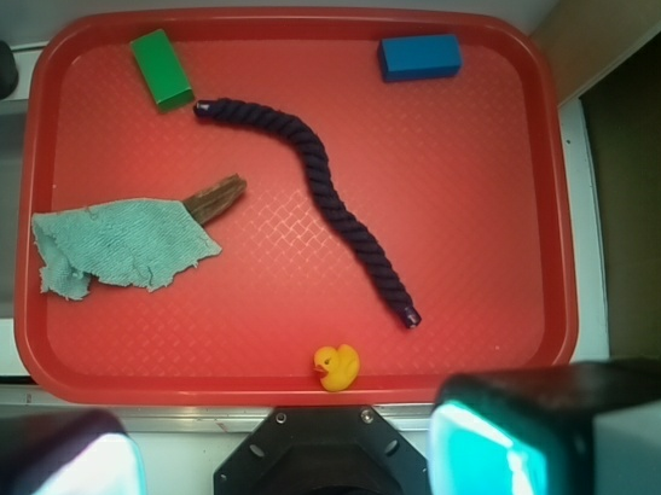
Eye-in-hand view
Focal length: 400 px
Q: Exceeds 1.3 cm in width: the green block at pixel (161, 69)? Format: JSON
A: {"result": true}
